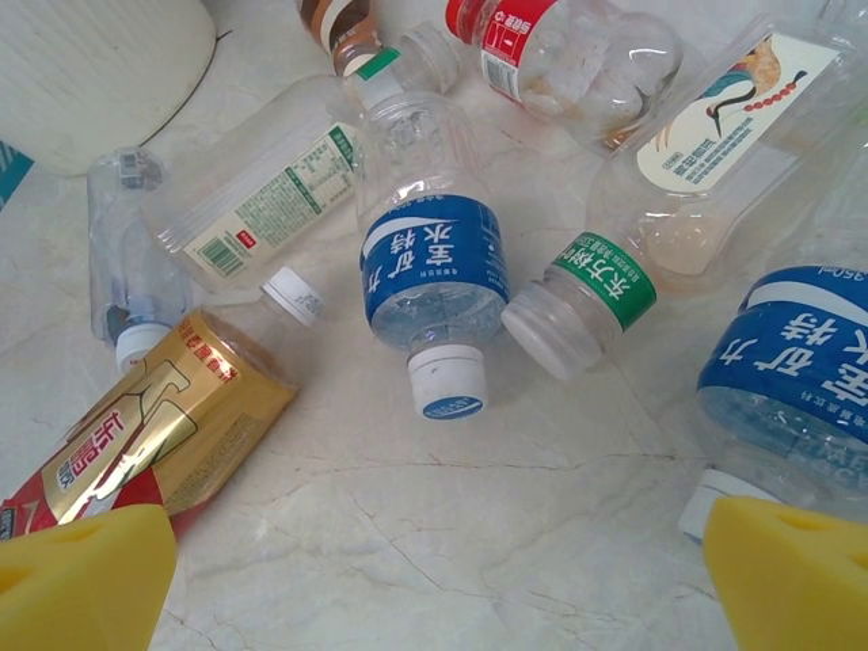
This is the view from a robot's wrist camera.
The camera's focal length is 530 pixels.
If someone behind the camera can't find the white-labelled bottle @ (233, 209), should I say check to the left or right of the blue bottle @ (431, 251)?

left

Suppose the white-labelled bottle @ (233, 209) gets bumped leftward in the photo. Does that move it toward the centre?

no

